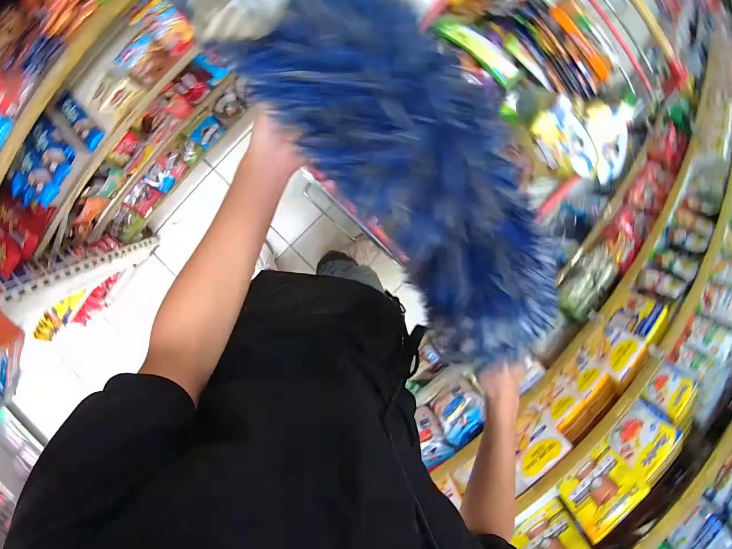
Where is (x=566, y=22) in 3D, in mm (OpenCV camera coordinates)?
(354, -382, 384)

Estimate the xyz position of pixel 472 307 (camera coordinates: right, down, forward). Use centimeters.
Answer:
(8.9, 2.7, 27.8)

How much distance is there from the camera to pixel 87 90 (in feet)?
1.47

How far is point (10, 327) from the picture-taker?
29.6 centimetres

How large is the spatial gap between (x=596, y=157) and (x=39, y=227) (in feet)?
3.27

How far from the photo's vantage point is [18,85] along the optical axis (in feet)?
0.71

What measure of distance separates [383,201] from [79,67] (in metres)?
0.74

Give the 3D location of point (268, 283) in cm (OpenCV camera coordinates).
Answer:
(-11.8, 1.1, 41.6)

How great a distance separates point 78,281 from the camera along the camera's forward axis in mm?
624

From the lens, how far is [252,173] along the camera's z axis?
306 millimetres

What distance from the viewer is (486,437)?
0.38 metres

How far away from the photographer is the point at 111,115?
1.500 ft

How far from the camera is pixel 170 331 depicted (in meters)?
0.28

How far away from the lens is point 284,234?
121.3 centimetres
